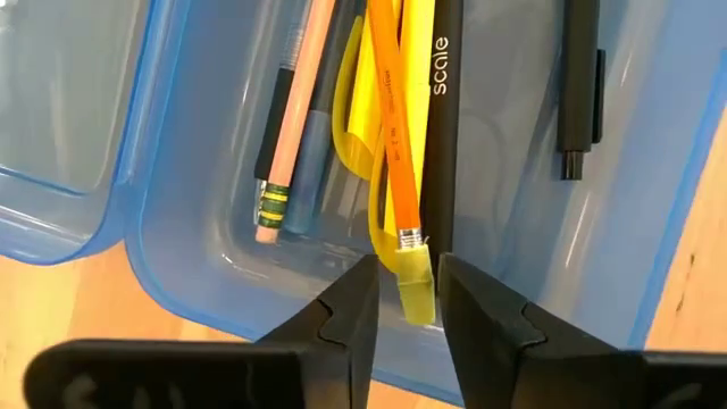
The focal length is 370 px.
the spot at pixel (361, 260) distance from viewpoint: 99 mm
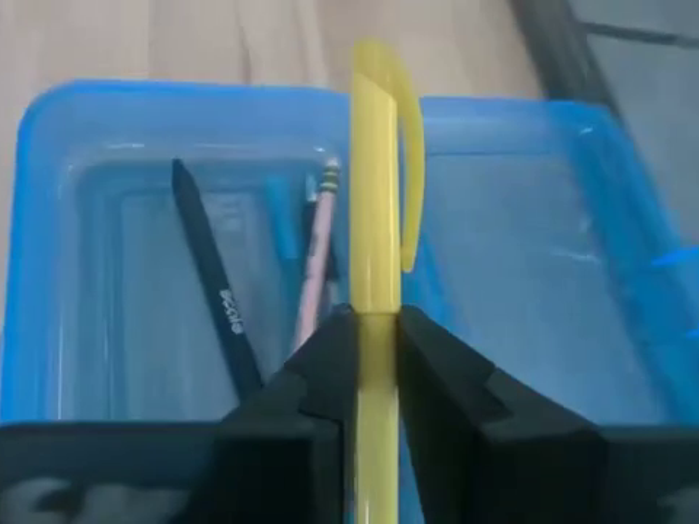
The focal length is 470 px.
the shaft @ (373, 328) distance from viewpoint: 101 mm
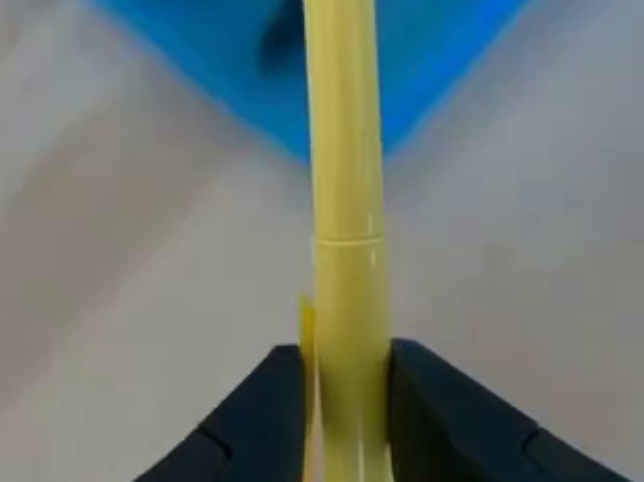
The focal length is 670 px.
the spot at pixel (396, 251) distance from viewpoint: 192 mm
